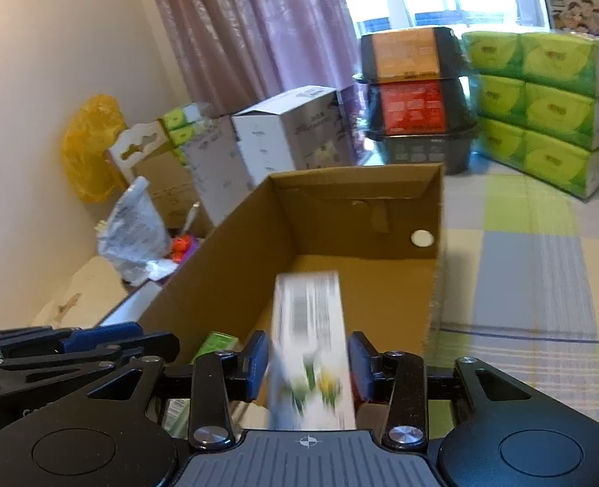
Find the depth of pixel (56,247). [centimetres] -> About 125.5 cm
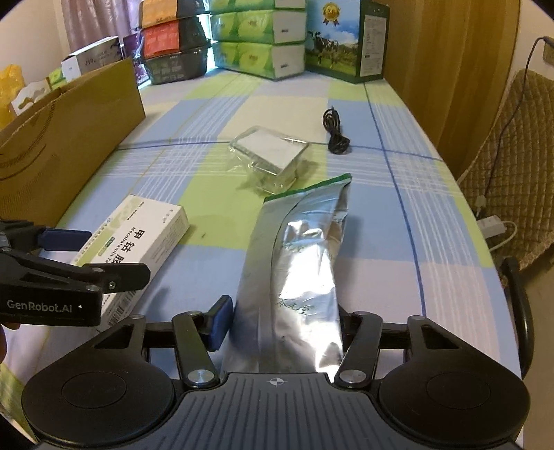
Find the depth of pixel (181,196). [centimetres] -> About 25.2 cm
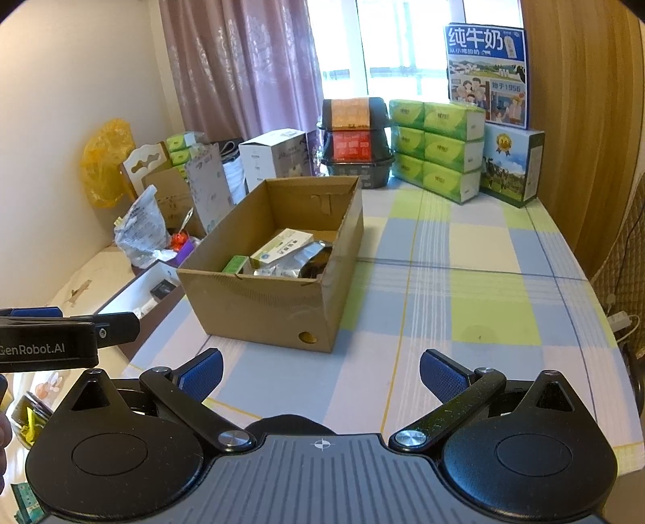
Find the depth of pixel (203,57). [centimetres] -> About 144.1 cm
